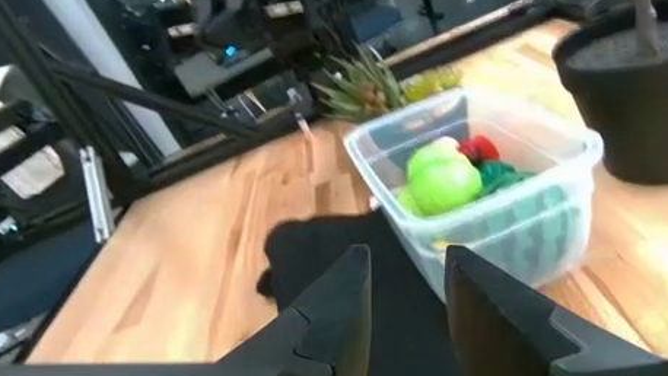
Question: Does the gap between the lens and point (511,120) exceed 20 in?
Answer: no

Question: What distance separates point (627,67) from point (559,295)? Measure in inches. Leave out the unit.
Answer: 5.5

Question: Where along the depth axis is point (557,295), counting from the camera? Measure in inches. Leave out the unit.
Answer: 10.8

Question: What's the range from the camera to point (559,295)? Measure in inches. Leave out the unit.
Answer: 10.8

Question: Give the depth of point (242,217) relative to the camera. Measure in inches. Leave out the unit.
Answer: 22.1

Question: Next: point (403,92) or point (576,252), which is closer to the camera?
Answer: point (576,252)

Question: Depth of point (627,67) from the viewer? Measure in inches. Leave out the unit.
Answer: 10.3

